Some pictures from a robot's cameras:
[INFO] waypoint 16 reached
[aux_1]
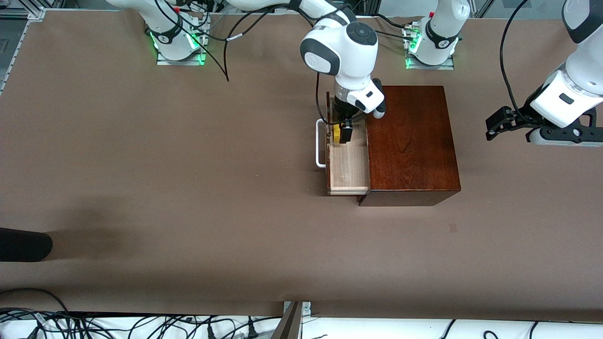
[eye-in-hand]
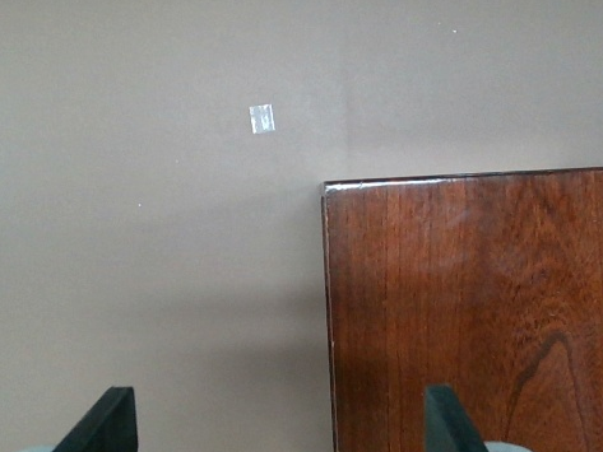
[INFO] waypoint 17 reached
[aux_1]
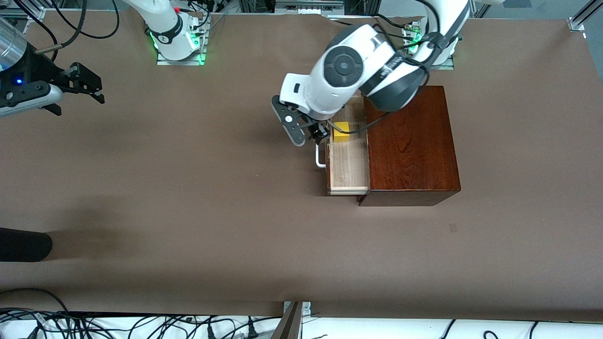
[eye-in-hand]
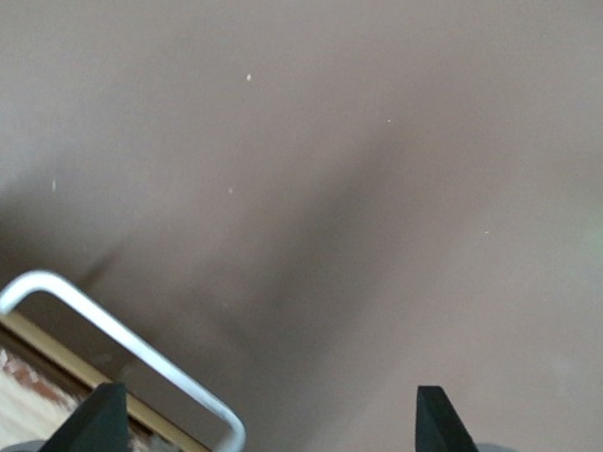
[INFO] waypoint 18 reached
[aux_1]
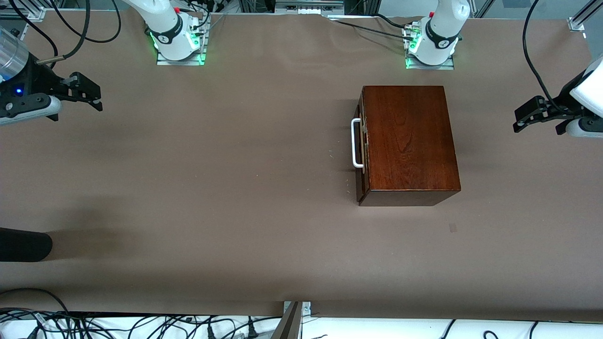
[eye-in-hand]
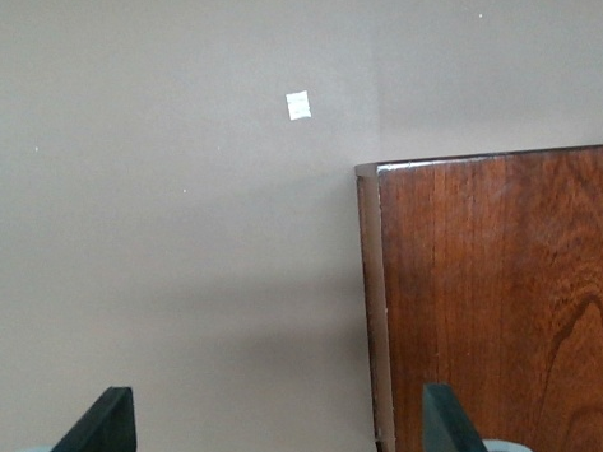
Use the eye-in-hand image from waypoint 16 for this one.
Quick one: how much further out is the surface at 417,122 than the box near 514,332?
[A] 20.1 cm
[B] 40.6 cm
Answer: [A] 20.1 cm
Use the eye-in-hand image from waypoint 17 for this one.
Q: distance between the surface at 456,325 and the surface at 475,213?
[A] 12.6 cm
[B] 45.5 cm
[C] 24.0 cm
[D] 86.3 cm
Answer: [A] 12.6 cm
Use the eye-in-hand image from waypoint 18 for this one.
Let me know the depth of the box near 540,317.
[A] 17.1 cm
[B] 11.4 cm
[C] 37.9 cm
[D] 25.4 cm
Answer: [C] 37.9 cm
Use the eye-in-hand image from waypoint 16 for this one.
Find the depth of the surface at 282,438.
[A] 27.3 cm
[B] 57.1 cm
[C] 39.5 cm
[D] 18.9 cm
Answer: [B] 57.1 cm
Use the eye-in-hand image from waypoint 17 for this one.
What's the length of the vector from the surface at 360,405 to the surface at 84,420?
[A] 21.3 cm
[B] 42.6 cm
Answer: [B] 42.6 cm
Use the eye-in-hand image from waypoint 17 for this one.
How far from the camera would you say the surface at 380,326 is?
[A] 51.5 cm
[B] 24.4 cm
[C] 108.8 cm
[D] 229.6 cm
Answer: [A] 51.5 cm
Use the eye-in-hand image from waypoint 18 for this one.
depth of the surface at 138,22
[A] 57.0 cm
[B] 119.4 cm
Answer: [A] 57.0 cm
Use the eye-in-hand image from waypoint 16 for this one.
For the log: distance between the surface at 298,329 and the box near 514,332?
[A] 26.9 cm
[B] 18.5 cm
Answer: [A] 26.9 cm
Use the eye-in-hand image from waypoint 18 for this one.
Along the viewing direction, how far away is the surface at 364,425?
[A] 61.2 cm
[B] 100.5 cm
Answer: [A] 61.2 cm
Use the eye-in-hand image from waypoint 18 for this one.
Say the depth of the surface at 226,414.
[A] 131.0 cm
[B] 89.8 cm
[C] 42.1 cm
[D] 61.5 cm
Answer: [D] 61.5 cm
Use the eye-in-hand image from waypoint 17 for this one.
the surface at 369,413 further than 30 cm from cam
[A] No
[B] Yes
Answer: [B] Yes
